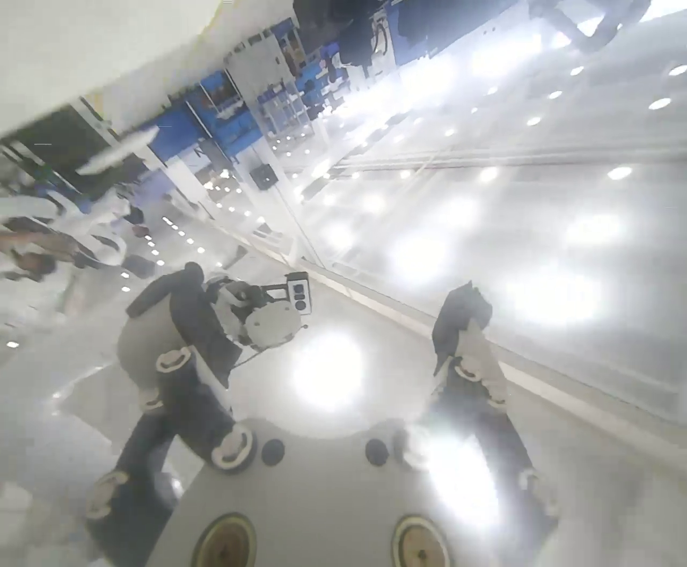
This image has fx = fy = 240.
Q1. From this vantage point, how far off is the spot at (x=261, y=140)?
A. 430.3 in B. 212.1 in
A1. B

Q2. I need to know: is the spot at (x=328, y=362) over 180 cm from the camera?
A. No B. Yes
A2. B

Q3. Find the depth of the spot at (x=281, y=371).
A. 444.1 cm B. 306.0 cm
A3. A

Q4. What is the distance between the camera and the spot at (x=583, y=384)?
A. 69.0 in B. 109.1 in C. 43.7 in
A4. B

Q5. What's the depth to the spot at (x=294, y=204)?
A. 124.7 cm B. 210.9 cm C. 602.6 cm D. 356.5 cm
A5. C

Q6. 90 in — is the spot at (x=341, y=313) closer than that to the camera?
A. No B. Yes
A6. A

